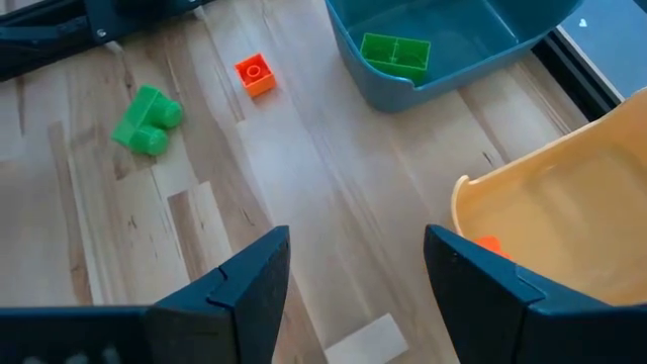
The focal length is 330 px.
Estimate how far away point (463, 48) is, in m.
0.347
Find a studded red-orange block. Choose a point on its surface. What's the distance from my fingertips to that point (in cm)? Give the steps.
Where the fingertips would meet: at (361, 238), depth ≈ 10.9 cm
Studded red-orange block: at (255, 74), depth ≈ 33.9 cm
Ahead = object depth - fingertip depth = 33.9 - 10.9 = 23.0 cm
Right of the fingertips ≈ -8.8 cm
Down from the fingertips ≈ -13.1 cm
Straight-line distance = √(ahead² + right² + down²) = √(23.0² + (-8.8)² + (-13.1)²) = 27.9 cm
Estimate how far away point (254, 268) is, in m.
0.075
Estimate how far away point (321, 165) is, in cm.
32.2
